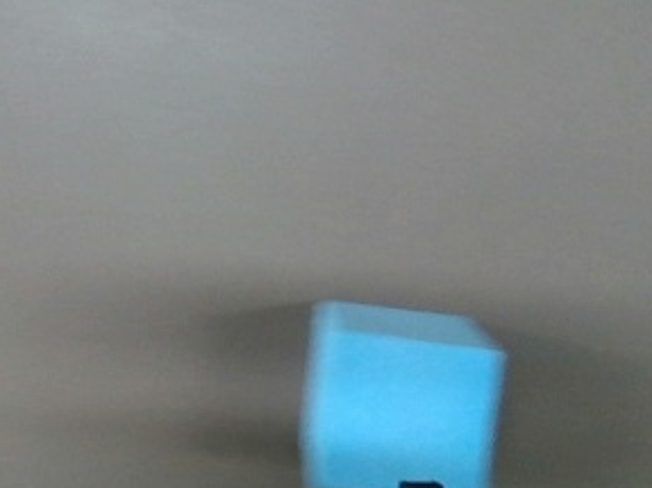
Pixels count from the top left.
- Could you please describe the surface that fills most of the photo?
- It is a plain, smooth-looking grey-brown surface with some soft shadows on it.
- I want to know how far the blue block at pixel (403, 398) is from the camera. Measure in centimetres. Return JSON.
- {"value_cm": 32.9}
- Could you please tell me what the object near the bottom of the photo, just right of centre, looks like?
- It looks like a light blue, box-shaped block.
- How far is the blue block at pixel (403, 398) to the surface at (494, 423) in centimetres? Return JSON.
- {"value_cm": 7.4}
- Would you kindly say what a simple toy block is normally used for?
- A toy block is normally used for stacking and building things.
